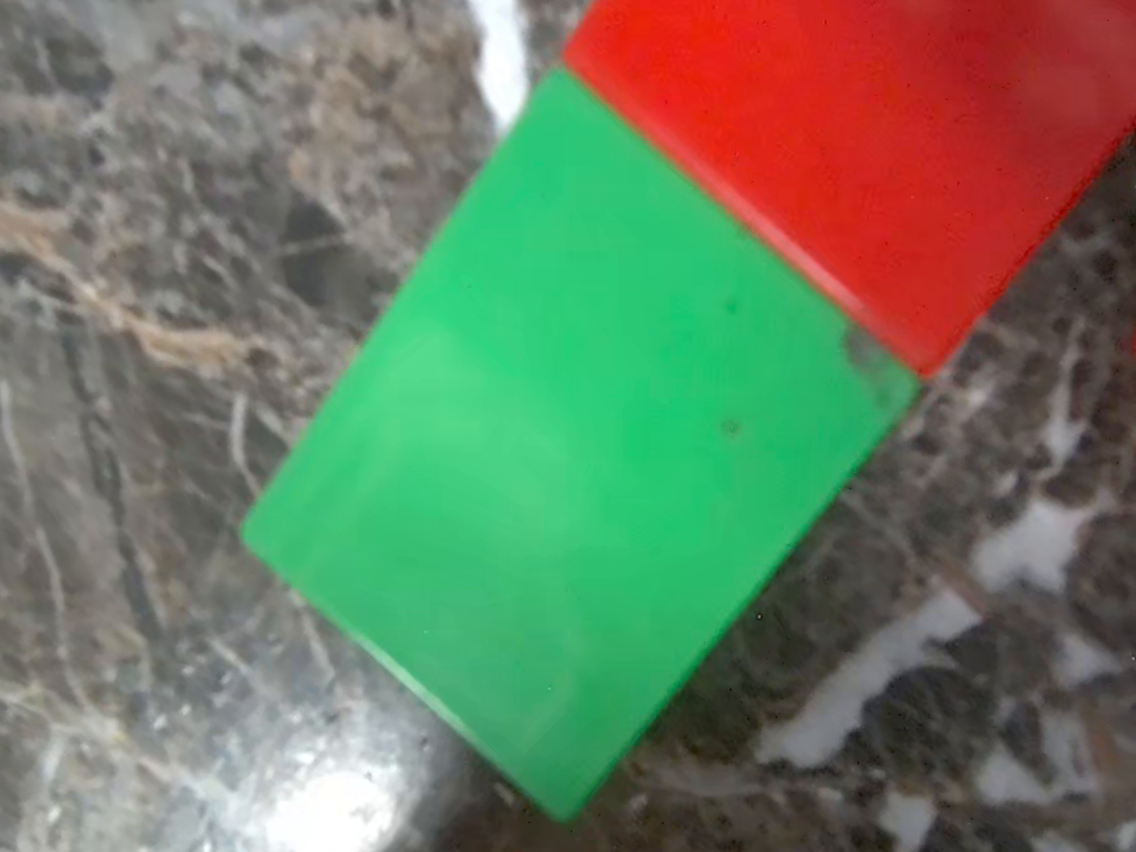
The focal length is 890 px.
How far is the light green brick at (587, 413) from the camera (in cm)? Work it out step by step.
Physical span ≈ 3.8 cm
Edges: (382, 663), (743, 224)
Apparent span = √((743 − 382)² + (663 − 224)²) = 568 px
Depth = focal length × physical span ÷ apparent span = 890 × 3.8 ÷ 568 = 6.0 cm
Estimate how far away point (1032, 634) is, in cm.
9.0
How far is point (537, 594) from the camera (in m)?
0.06
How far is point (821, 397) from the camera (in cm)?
5.8
